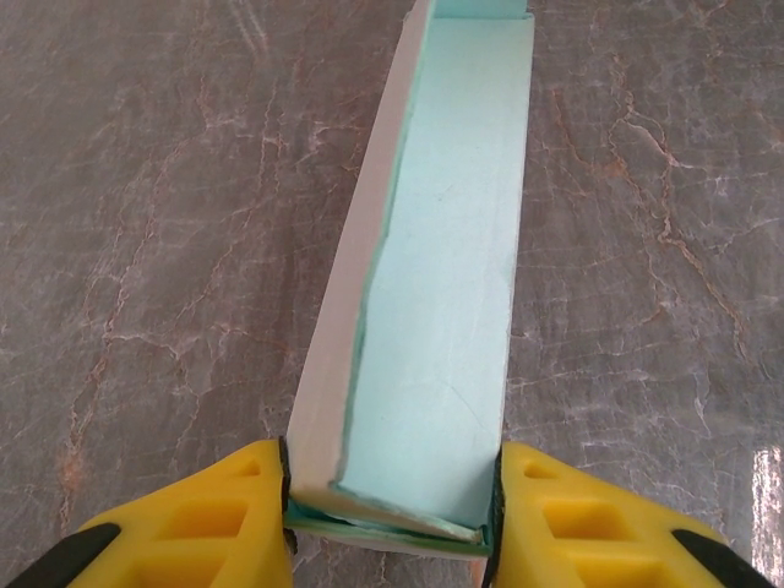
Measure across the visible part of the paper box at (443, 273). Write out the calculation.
True size ≈ 4.0 cm
Endpoints: (334, 263), (513, 280)
Size in the image = √((513 - 334)² + (280 - 263)²) = 180 px
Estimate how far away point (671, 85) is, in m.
0.264
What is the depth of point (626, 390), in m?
0.186
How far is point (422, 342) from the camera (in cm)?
9.7
